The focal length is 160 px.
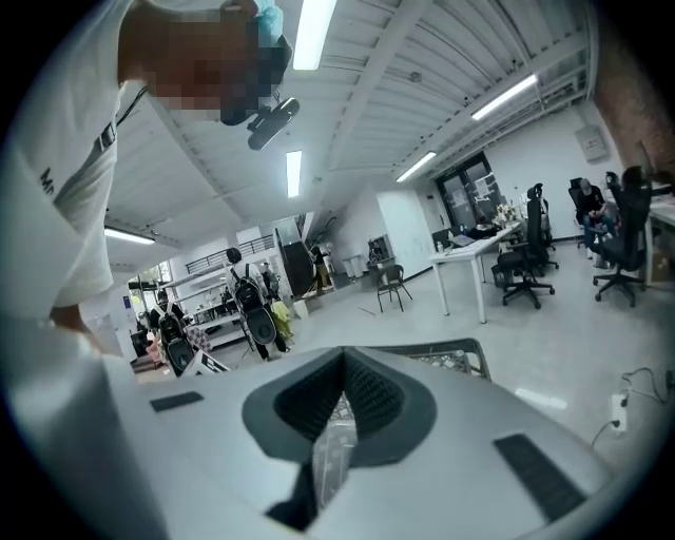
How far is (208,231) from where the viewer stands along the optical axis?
3.23 m

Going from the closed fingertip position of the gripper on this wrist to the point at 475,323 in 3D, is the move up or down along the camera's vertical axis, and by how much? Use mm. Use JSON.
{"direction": "down", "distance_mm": 549}

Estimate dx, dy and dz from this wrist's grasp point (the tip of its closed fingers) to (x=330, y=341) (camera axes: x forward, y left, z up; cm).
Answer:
(202.5, 15.3, -102.0)

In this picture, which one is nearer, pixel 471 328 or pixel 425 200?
pixel 471 328

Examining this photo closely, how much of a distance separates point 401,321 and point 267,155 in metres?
3.04

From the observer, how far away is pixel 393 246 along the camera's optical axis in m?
3.80

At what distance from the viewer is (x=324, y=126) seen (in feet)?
5.70

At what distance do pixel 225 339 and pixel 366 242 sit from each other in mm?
4530

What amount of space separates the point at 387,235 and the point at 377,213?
25.23 inches

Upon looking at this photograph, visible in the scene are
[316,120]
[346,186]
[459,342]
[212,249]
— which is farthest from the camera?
[212,249]

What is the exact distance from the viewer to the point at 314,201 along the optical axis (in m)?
3.92

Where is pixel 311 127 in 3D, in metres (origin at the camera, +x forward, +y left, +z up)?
(1.693, 0.402, 1.845)

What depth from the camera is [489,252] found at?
3.32m

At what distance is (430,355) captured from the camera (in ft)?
1.55

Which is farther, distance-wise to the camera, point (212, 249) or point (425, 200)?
point (212, 249)

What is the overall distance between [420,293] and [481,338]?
5.348 feet

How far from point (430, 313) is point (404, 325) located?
1.310ft

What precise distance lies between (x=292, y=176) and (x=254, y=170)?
0.70 m

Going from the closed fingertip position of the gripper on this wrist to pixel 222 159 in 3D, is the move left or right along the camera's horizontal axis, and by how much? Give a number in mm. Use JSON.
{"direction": "left", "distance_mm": 1606}

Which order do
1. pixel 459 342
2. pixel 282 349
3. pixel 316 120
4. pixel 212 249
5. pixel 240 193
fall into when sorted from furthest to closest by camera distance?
pixel 212 249
pixel 240 193
pixel 282 349
pixel 316 120
pixel 459 342

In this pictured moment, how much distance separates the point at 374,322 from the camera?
227.7cm

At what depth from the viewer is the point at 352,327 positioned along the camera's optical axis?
2.37 meters

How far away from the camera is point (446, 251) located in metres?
1.66

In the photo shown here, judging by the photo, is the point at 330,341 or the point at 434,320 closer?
the point at 434,320

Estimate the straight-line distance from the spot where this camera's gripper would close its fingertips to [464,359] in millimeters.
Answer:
541

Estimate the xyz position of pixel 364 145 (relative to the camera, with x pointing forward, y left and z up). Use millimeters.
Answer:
(2401, -397, 2143)

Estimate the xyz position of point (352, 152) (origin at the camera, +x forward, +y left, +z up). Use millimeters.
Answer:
(2530, -198, 2070)
